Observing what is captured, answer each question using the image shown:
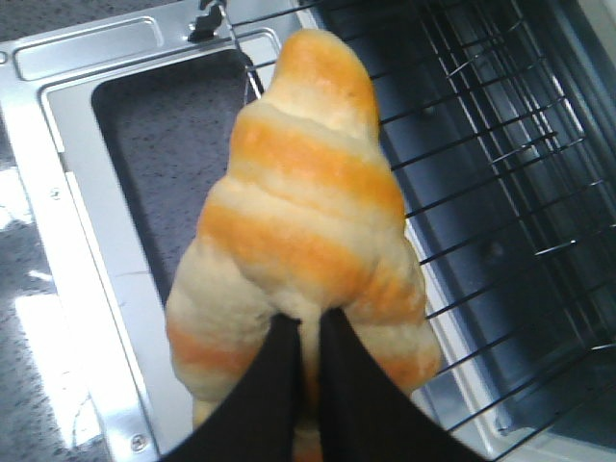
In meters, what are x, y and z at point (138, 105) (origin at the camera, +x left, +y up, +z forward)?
(0.099, 0.066, 0.271)

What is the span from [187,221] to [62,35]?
0.121 metres

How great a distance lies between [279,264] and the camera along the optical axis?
11.0 centimetres

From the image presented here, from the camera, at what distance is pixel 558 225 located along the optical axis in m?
0.300

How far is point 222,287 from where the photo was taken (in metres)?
0.112

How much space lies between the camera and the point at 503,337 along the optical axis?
0.855 ft

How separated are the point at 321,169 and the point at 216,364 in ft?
0.178

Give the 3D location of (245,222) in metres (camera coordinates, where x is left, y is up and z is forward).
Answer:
(0.016, 0.000, 0.114)

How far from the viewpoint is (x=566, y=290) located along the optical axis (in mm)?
288

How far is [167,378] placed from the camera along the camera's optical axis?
0.222 metres

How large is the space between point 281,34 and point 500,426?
0.803ft

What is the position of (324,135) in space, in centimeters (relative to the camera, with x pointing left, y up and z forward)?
(-0.3, 2.2, 12.3)

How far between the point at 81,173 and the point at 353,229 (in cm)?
17.5

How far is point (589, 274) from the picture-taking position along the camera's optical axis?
293mm

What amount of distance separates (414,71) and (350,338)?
0.244 metres

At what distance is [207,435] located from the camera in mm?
67

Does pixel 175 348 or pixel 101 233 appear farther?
pixel 101 233

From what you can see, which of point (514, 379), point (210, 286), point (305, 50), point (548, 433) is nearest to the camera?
point (210, 286)

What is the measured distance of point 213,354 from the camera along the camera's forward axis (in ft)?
0.375

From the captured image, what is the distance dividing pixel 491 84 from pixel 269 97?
0.757ft

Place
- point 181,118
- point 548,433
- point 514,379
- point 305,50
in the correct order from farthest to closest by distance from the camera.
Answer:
point 181,118, point 514,379, point 548,433, point 305,50

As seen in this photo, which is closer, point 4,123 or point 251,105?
point 251,105

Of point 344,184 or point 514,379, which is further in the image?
point 514,379
